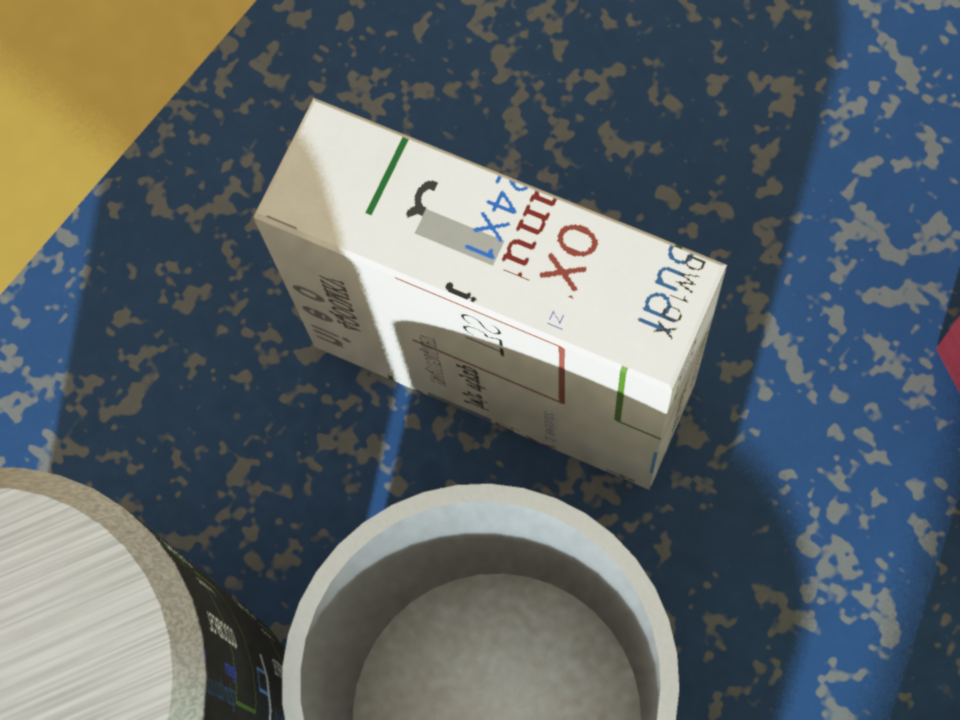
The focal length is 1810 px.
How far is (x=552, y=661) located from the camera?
374mm

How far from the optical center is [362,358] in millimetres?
388

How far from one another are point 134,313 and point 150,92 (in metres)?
1.065

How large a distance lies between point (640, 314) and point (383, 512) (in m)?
0.055

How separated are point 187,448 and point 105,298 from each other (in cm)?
4.0

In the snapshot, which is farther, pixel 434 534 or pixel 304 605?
pixel 434 534

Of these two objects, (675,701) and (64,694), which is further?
(675,701)

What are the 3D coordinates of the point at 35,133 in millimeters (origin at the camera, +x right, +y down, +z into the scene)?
(-351, -179, 1427)

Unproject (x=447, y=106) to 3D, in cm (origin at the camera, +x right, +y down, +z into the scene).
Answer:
(-0.7, -5.8, 41.3)

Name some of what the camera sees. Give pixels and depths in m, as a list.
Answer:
- box (489, 291): 0.313 m

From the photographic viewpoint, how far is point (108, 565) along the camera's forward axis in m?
0.264

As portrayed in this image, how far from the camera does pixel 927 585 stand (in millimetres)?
379

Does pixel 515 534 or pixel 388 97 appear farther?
pixel 388 97

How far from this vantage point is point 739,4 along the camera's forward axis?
0.417 metres

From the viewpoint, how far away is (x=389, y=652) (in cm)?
37.6

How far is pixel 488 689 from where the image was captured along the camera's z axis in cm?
37.3

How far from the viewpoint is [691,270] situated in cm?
31.2
